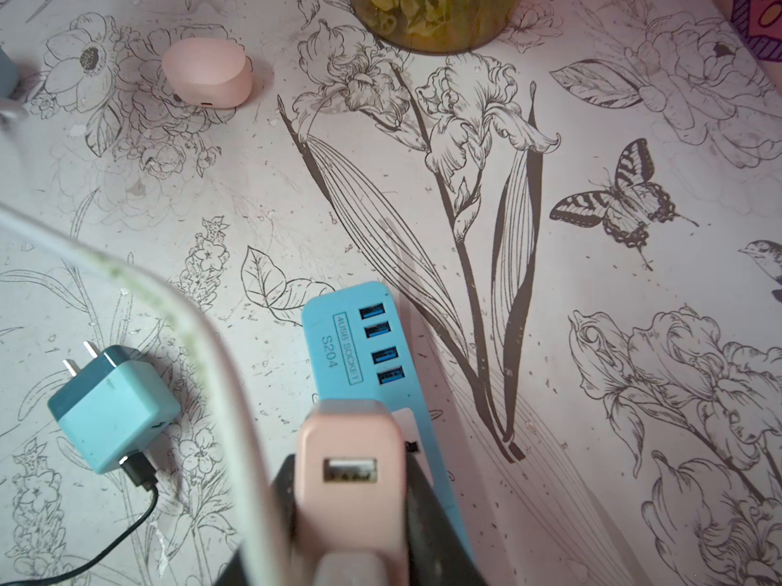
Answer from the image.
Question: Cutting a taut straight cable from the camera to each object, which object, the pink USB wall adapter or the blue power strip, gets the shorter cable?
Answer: The pink USB wall adapter

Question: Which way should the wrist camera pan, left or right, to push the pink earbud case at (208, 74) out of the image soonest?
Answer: Right

